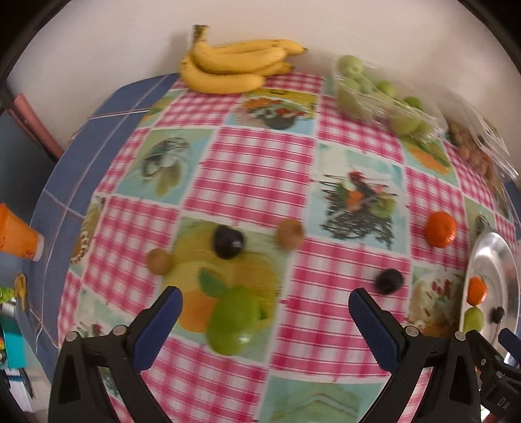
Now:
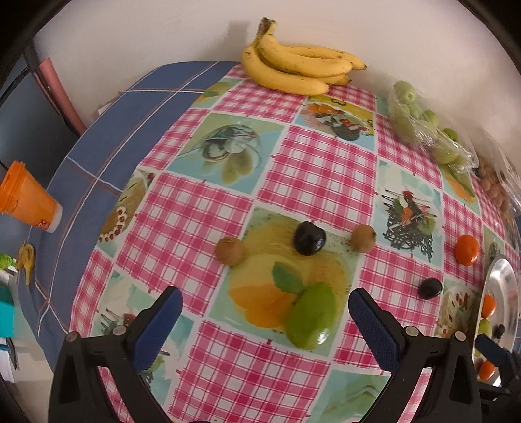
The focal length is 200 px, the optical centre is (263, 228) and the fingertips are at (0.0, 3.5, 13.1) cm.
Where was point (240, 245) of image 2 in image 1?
[163, 255]
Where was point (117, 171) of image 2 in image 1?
[80, 199]
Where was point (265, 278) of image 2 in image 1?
[192, 284]
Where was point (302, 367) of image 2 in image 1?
[239, 372]
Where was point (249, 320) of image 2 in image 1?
[182, 324]
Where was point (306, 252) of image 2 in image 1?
[226, 255]
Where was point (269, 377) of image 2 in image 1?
[209, 380]
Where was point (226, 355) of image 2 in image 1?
[168, 358]
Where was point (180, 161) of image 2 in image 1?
[125, 183]
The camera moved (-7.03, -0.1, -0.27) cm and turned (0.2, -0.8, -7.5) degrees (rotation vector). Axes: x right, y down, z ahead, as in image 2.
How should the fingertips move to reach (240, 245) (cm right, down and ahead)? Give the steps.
Same point in image 1: (163, 255)
Lens distortion: too large to triangulate
Depth by eye ≈ 16.5 cm
Right of the camera = (x - centre x) · depth / focal length = (240 - 263) · 16.5 / 200 = -1.9 cm
Down from the camera = (y - centre y) · depth / focal length = (245 - 228) · 16.5 / 200 = 1.4 cm
Offset = (right, down, depth) - fingertips = (-1.9, 1.4, 16.5) - (0.0, 3.5, 13.1) = (-1.9, -2.1, 3.4) cm
Would closing now pinch that exact spot? no
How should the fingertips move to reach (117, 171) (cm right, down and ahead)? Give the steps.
Same point in image 1: (80, 199)
Lens distortion: too large to triangulate
Depth by eye ≈ 22.4 cm
Right of the camera ≈ -21.3 cm
Down from the camera ≈ -8.4 cm
Offset = (right, down, depth) - fingertips = (-21.3, -8.4, 22.4) - (0.0, 3.5, 13.1) = (-21.3, -11.9, 9.3) cm
Would closing now pinch that exact spot? no
